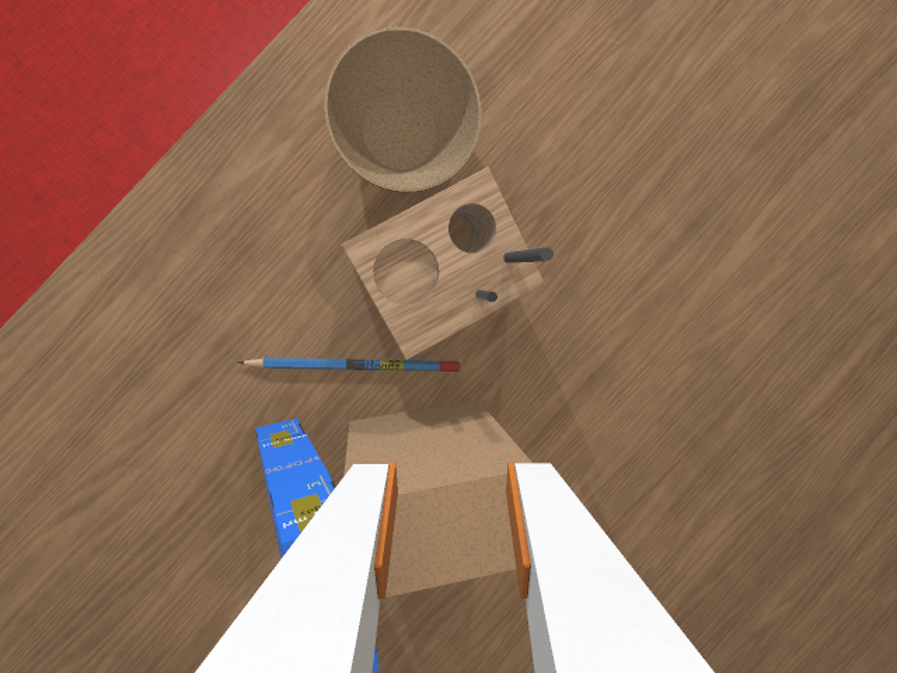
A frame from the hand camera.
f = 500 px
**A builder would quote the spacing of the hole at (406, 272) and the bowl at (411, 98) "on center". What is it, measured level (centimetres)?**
9.2

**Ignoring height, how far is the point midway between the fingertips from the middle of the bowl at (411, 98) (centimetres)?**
12.7

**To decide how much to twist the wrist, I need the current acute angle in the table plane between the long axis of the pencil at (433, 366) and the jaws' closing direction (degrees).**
3

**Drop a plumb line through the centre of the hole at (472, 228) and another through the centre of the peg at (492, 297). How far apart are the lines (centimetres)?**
3.7

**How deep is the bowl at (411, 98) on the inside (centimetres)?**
4.4

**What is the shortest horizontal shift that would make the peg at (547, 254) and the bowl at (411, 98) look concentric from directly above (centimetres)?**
10.1

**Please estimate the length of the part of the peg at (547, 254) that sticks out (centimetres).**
6.1

